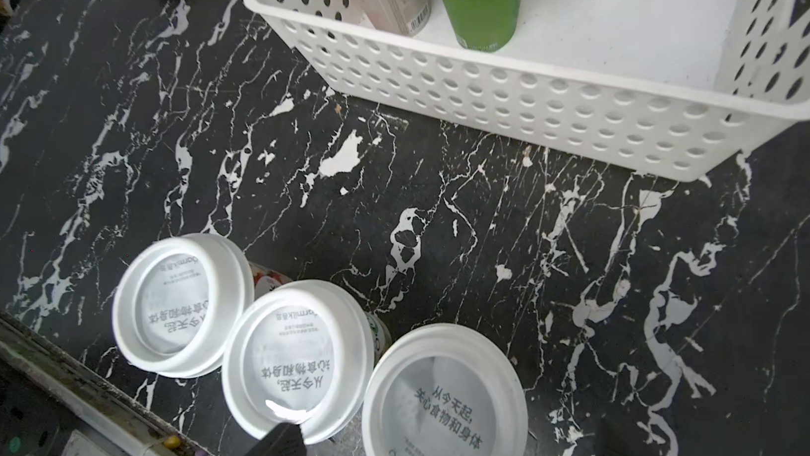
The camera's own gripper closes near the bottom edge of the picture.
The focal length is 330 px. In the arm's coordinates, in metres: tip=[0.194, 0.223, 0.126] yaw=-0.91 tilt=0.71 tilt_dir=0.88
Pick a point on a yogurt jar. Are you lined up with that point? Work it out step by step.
Yogurt jar: pixel (446, 406)
Going straight down, the gripper lands at: (473, 405)
Gap right in the image ~ -0.012 m
Gap up in the image ~ -0.002 m
Image right, in the arm's axes = (cos(yaw), sin(yaw)) = (cos(-0.91), sin(-0.91)) = (0.614, -0.790)
Image up, in the arm's axes = (-sin(yaw), cos(yaw)) = (0.790, 0.614)
Move = gap right * image right + gap up * image up = -0.012 * (0.614, -0.790) + (-0.002) * (0.790, 0.614) = (-0.009, 0.008) m
Goal = tip + move = (0.194, 0.223) + (-0.009, 0.008) = (0.185, 0.231) m
Length of the move = sqrt((-0.009)**2 + 0.008**2) = 0.012 m
Lined up (within 0.02 m)? 0.012 < 0.02, so yes
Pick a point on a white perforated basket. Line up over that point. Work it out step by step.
White perforated basket: pixel (661, 65)
Going straight down, the gripper lands at: (473, 405)
Gap right in the image ~ 0.121 m
Gap up in the image ~ 0.190 m
Image right, in the arm's axes = (cos(yaw), sin(yaw)) = (cos(-0.91), sin(-0.91)) = (0.614, -0.790)
Image up, in the arm's axes = (-sin(yaw), cos(yaw)) = (0.790, 0.614)
Move = gap right * image right + gap up * image up = 0.121 * (0.614, -0.790) + 0.190 * (0.790, 0.614) = (0.224, 0.021) m
Goal = tip + move = (0.194, 0.223) + (0.224, 0.021) = (0.418, 0.244) m
Length of the move = sqrt(0.224**2 + 0.021**2) = 0.225 m
Lined up to begin with (within 0.02 m)? 0.225 >= 0.02, so no
